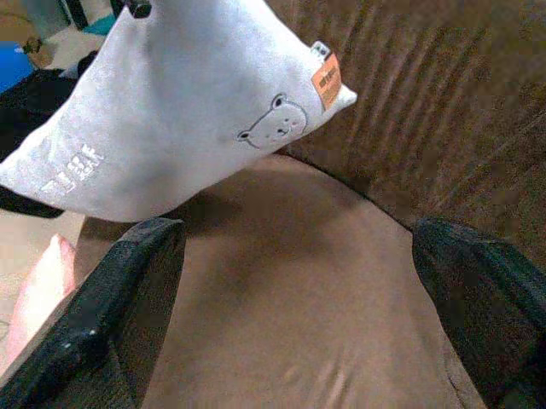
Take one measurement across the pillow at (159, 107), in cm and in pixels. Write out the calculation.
Actual span: about 21.1 cm
Endpoints: (114, 26), (204, 187)
Apparent span = sqrt((204 - 114)^2 + (187 - 26)^2) = 184 px
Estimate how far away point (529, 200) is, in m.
0.394
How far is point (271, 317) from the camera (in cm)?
47.1
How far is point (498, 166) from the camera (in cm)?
44.3
